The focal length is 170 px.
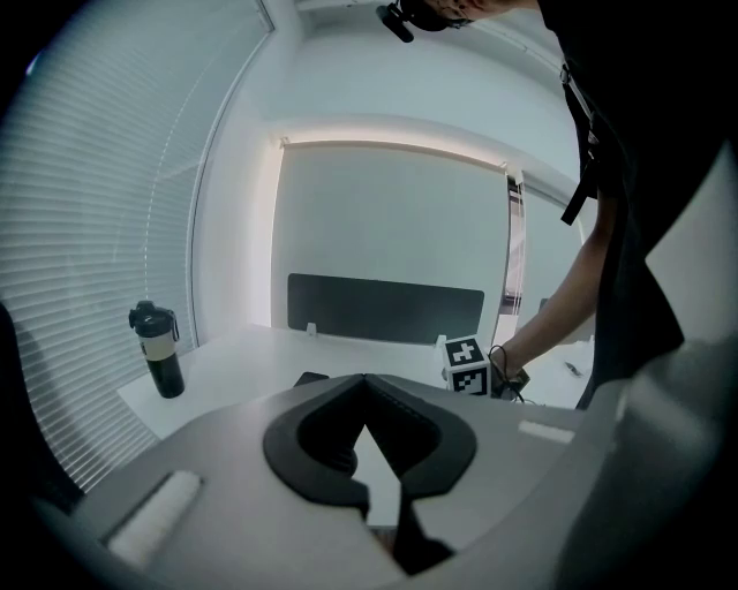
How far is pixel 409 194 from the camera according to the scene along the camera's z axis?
2.525ft

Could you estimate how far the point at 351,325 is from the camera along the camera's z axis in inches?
26.85

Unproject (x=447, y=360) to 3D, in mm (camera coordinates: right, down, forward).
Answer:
(124, 105, 251)

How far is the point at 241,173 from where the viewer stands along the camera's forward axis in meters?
0.570

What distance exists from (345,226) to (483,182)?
0.792 m

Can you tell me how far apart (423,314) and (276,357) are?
1.808 ft

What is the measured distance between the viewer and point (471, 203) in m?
0.770

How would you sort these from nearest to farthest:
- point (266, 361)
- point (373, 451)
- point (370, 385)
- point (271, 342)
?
point (370, 385) < point (373, 451) < point (266, 361) < point (271, 342)

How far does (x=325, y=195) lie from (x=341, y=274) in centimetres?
40.3

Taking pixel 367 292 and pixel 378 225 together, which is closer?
pixel 367 292

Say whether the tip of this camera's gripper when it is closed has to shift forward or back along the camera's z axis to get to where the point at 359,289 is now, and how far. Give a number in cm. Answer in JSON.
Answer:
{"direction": "forward", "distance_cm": 54.8}

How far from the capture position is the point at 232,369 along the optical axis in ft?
1.278

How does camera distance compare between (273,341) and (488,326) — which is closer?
(273,341)

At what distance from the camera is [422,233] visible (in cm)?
79.3

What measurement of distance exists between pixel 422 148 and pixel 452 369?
1028 millimetres

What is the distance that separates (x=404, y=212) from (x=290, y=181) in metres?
0.606

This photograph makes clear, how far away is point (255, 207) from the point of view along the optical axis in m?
0.714

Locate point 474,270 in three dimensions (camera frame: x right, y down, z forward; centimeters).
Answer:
(54.2, -12.2, 81.2)

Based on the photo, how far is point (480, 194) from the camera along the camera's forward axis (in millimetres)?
762

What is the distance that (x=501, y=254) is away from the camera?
2.625ft

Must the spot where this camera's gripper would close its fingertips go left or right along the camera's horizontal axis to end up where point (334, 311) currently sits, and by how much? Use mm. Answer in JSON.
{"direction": "left", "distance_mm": 142}

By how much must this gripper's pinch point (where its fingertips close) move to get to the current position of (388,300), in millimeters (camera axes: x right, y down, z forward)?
(65, -29, 552)

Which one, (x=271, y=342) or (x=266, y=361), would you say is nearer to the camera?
(x=266, y=361)

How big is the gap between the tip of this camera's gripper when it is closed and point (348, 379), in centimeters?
2.3

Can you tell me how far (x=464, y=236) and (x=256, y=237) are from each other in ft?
3.459

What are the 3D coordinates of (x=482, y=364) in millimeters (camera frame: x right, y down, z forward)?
(164, 103, 216)

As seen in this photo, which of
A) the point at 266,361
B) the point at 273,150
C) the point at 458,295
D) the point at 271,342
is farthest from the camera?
the point at 273,150
